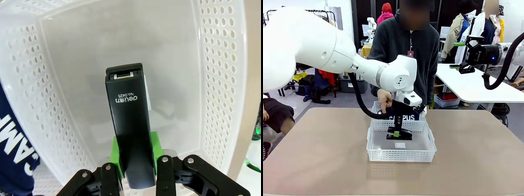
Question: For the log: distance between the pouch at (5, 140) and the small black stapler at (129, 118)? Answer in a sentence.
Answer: The estimated distance from the small black stapler at (129, 118) to the pouch at (5, 140) is 0.173 meters.

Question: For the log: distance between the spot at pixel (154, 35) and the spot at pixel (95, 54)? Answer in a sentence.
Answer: The estimated distance from the spot at pixel (95, 54) to the spot at pixel (154, 35) is 0.071 meters.

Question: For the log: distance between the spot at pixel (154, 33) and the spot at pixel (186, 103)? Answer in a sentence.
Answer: The estimated distance from the spot at pixel (186, 103) to the spot at pixel (154, 33) is 0.106 meters.

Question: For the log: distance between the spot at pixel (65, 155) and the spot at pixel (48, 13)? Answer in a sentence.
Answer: The estimated distance from the spot at pixel (48, 13) to the spot at pixel (65, 155) is 0.166 meters.

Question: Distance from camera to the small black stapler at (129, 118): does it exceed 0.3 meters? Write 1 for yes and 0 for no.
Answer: 0

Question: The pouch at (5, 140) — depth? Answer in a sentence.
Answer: The distance from the camera to the pouch at (5, 140) is 0.158 meters.

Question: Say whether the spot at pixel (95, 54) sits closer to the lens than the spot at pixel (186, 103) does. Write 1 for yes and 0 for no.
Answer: 1

